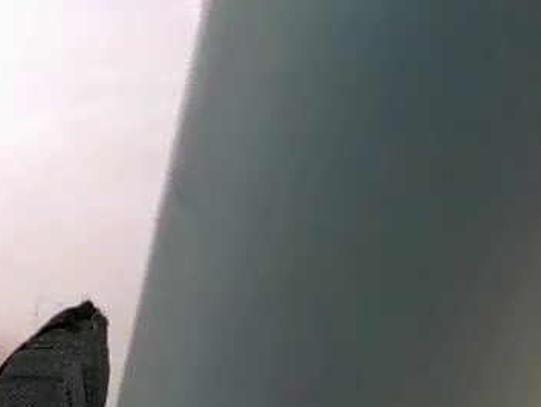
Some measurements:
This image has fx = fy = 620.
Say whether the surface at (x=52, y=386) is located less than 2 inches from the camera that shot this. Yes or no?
no
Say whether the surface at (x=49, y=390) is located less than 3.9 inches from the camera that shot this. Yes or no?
yes
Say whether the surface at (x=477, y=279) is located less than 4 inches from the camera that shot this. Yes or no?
yes
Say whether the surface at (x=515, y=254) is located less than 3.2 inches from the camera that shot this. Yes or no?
yes
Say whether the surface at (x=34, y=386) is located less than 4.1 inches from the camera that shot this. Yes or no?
yes
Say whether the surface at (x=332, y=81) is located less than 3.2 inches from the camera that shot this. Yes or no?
yes
